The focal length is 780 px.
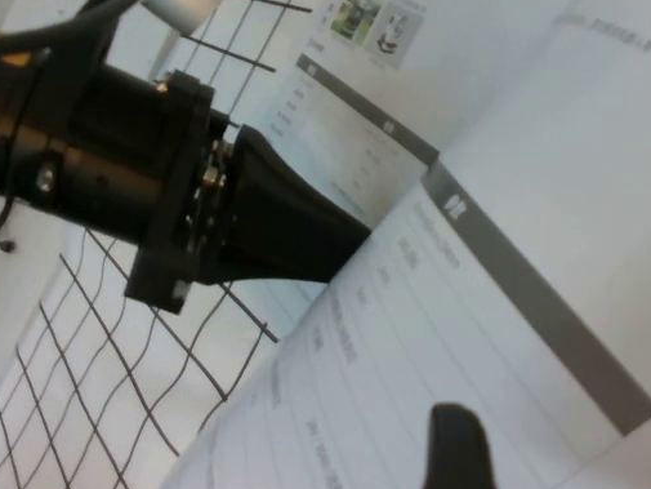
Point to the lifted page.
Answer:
[526,183]

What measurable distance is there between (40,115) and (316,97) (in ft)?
0.626

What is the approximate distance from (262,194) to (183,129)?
3.8 cm

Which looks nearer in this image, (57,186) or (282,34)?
(57,186)

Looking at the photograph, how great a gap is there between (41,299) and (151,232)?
1.427ft

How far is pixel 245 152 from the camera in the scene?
308mm

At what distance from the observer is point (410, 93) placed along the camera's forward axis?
35.7cm

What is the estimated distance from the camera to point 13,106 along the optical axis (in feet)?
0.846

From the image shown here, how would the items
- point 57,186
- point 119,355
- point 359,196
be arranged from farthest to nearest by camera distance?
1. point 119,355
2. point 359,196
3. point 57,186

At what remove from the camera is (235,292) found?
432mm

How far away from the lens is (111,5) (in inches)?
9.56

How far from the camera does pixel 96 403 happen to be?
51.6 cm

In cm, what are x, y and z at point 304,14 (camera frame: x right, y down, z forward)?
(-1.3, -14.0, 47.9)

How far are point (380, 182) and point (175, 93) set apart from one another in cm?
10.6

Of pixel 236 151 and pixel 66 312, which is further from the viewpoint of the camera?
pixel 66 312

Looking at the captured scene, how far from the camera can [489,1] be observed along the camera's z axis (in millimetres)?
331

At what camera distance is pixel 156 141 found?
0.914 feet

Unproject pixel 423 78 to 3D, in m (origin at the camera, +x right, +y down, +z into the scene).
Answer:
(0.044, -0.075, 0.353)
